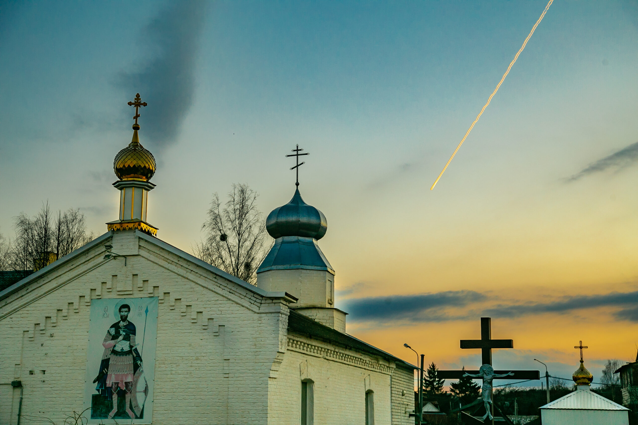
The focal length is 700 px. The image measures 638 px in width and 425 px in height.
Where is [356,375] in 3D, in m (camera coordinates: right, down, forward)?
(1.19, 5.16, 22.22)

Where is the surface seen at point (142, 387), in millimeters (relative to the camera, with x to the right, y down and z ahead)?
(-4179, 4146, 16594)

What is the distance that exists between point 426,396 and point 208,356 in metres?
64.4

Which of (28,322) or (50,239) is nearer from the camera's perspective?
(28,322)

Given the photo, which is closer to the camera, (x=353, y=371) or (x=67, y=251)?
(x=353, y=371)

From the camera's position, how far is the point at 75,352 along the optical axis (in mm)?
17266

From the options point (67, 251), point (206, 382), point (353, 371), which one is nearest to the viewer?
point (206, 382)

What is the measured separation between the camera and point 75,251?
1770cm

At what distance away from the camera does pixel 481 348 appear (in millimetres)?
18734

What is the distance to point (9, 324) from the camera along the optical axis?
708 inches

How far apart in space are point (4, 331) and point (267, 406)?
24.3ft

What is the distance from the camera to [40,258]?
33469mm

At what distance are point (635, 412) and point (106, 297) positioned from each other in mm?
46124

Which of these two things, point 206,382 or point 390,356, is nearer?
point 206,382

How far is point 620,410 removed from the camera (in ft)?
124

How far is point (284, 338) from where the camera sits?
16.2m

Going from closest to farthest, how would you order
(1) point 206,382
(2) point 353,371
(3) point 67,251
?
(1) point 206,382 → (2) point 353,371 → (3) point 67,251

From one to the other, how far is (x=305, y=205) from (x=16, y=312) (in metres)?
12.8

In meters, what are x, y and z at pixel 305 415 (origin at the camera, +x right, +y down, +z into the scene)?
(-0.36, 5.33, 18.39)

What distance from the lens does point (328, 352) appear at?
19750mm

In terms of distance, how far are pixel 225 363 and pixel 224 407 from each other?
3.23 ft

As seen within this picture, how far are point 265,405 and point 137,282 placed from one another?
14.8 ft

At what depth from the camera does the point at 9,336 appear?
704 inches
